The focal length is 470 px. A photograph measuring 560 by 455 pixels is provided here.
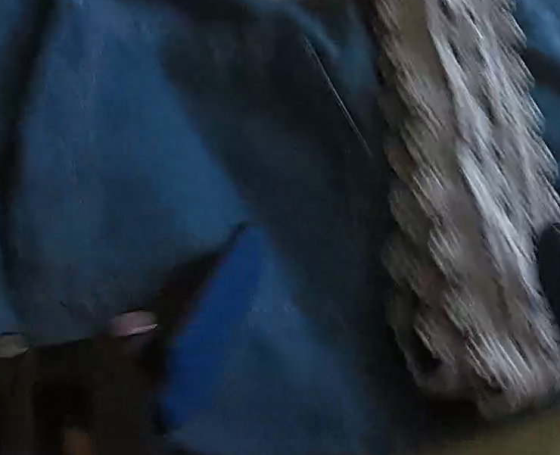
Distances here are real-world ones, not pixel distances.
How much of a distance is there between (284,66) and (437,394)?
0.119 meters

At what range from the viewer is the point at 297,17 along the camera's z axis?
0.512 feet

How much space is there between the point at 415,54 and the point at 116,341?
13.7 cm

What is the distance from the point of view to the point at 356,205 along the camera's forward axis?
5.98 inches

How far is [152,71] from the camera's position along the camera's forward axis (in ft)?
0.473

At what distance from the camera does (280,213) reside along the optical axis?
0.487 feet

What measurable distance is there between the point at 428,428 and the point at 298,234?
76mm

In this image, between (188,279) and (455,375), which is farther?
(455,375)

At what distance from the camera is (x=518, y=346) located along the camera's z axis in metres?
0.131

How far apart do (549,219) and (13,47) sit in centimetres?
19.2

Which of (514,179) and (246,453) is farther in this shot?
(514,179)

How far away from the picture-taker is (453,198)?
0.143m

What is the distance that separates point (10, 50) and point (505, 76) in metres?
0.177

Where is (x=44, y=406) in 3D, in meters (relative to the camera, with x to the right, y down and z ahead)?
(-0.045, 0.035, 0.074)

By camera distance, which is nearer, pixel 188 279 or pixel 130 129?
pixel 188 279

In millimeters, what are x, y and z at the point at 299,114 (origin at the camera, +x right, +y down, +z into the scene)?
(6, -38, 154)

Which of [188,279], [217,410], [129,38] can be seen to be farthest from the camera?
[129,38]

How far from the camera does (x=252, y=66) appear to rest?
0.153 m

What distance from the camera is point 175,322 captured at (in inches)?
3.35

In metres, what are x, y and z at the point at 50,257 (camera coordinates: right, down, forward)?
(-0.058, 0.010, 0.108)

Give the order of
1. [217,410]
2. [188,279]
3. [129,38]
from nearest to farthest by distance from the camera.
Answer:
[188,279] → [217,410] → [129,38]

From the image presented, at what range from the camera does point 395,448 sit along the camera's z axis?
0.132m
